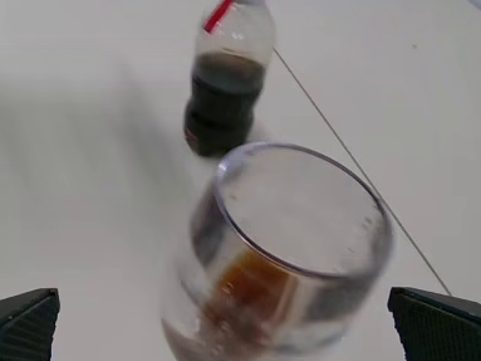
Prompt: Looking at this picture, how long is the drink at pixel (226, 79)? Report lengths in cm. Round it. Number only.
Response: 8

Prompt: Width across the drink at pixel (226, 79), please. Report lengths in cm. Round it. Number only.
Response: 5

